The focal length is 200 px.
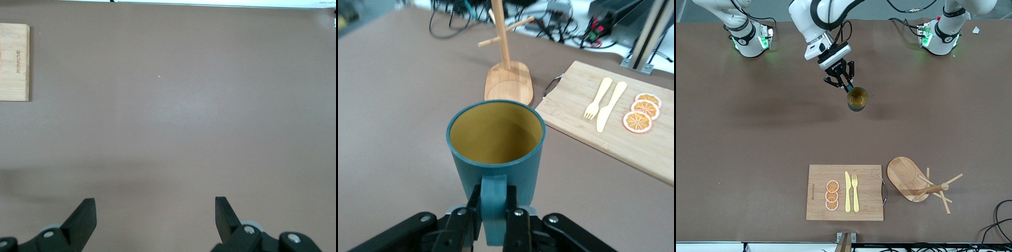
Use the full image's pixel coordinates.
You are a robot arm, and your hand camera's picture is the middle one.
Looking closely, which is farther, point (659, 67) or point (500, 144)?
point (659, 67)

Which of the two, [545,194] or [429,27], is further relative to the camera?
[429,27]

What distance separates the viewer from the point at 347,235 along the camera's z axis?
0.415 meters

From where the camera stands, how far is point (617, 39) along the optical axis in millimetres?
656

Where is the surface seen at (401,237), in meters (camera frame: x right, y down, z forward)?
(-0.050, 0.052, 0.096)

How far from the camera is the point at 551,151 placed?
0.462 metres

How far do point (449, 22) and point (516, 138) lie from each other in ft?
2.832

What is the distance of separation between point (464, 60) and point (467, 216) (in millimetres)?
675

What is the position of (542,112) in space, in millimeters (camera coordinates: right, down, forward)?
(88, -40, 508)

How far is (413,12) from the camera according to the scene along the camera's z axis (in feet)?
3.271

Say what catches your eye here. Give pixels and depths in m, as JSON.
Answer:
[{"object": "small side handle", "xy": [493, 202], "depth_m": 0.132}]

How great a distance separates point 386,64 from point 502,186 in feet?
2.691

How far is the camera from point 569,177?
1.382ft

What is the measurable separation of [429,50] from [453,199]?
1.955 ft

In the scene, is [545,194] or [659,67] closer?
[545,194]

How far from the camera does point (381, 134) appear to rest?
562 millimetres

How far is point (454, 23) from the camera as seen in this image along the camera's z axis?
2.888ft

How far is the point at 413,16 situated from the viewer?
0.972 meters
